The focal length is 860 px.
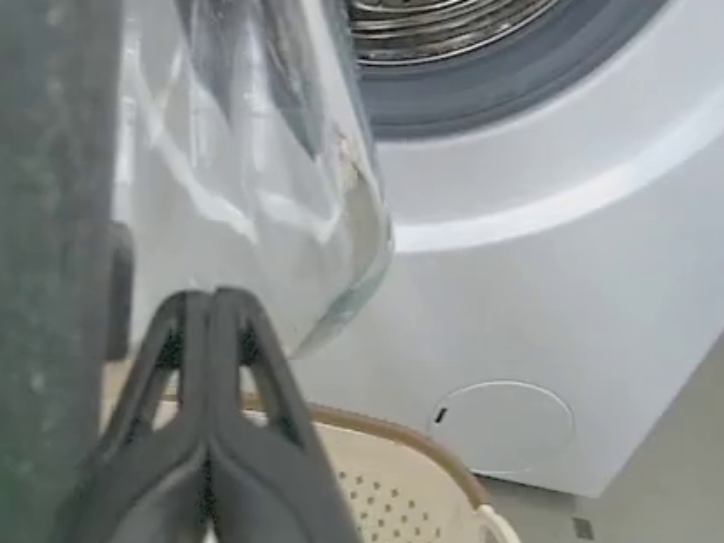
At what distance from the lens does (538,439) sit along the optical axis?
0.71 metres

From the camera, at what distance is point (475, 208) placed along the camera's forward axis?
593 millimetres

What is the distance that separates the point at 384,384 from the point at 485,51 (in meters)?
0.27

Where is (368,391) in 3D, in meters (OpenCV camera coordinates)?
(0.003, 0.096, 0.683)

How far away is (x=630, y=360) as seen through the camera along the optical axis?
0.66 metres

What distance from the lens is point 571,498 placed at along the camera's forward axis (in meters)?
0.79

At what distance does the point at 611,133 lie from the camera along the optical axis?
561 millimetres

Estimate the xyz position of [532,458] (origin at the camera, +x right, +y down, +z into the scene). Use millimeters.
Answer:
(137, 154, 730)

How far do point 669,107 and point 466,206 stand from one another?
0.14 meters

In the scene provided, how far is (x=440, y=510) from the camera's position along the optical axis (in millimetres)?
583

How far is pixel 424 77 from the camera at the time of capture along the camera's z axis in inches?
22.03

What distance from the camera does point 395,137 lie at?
1.858 ft

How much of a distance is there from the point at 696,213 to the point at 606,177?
6.1 centimetres

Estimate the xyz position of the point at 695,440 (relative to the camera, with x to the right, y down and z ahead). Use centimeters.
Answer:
(32.4, 16.8, 89.6)

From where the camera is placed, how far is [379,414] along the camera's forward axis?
0.70m
